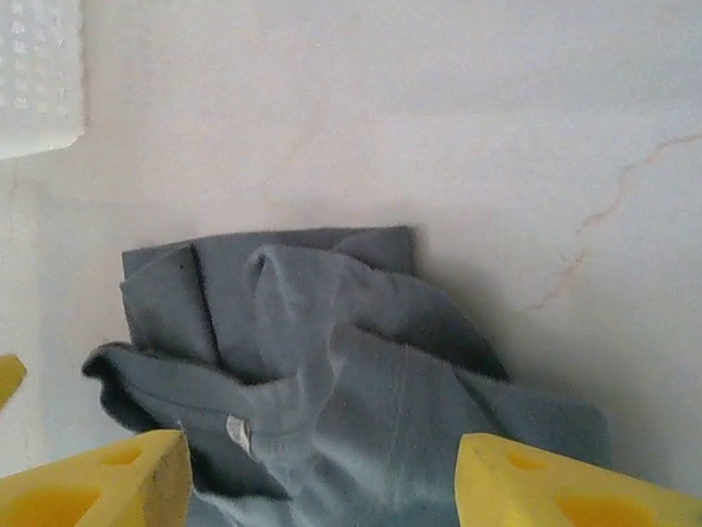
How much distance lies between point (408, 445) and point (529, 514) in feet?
0.298

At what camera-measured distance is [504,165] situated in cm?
18.4

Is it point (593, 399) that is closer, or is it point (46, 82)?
point (593, 399)

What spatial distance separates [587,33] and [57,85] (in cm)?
29.2

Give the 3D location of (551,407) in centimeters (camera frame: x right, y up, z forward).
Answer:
(5.4, -3.9, 14.7)

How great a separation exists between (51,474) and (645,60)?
176 millimetres

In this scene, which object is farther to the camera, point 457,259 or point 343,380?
point 457,259

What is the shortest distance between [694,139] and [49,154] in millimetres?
386

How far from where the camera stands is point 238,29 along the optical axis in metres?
0.251

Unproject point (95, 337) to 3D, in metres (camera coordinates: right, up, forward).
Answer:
(-0.175, -0.050, 0.355)

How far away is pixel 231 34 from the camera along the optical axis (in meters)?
0.255

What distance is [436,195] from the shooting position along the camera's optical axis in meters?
0.199

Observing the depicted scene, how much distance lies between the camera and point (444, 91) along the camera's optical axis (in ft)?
0.637

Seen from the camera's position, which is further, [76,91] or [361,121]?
[76,91]

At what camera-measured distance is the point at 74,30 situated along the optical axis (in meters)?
0.321

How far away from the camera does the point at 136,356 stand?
27.1 cm

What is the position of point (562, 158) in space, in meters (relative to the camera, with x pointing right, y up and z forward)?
(0.067, 0.033, 0.173)

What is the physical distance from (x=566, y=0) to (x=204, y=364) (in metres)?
0.218

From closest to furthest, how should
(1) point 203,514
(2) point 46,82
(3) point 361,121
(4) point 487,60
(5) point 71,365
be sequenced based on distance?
(4) point 487,60 → (3) point 361,121 → (1) point 203,514 → (2) point 46,82 → (5) point 71,365

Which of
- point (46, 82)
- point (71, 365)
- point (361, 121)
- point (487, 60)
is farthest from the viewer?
point (71, 365)

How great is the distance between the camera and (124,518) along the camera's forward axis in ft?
0.211

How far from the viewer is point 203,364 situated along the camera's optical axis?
266 mm

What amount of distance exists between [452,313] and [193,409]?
150mm
